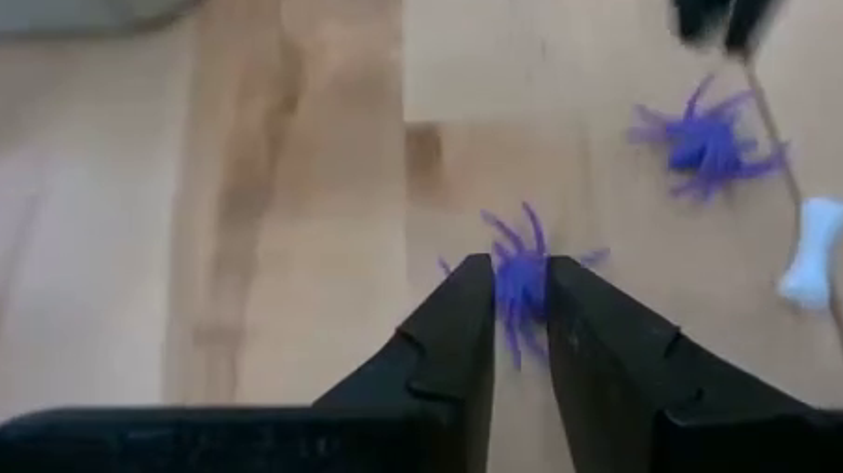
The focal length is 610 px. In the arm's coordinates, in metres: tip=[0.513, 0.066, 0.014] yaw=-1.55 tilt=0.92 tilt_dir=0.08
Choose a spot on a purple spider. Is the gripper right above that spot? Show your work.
Purple spider: at (518, 272)
Where the gripper would land: (522, 312)
Offset right in the image: about -0.001 m
Offset up in the image: about 0.009 m
Image right, in the arm's axes = (cos(yaw), sin(yaw)) = (cos(-1.55), sin(-1.55)) = (0.021, -1.000)
Image up, in the arm's axes = (-sin(yaw), cos(yaw)) = (1.000, 0.021)
Move = offset right * image right + offset up * image up = -0.001 * (0.021, -1.000) + 0.009 * (1.000, 0.021) = (0.009, 0.001) m
Goal = tip + move = (0.513, 0.066) + (0.009, 0.001) = (0.522, 0.067) m
Distance to move = sqrt(0.009^2 + 0.001^2) = 0.009 m
Lined up (within 0.02 m)? 0.009 < 0.02, so yes
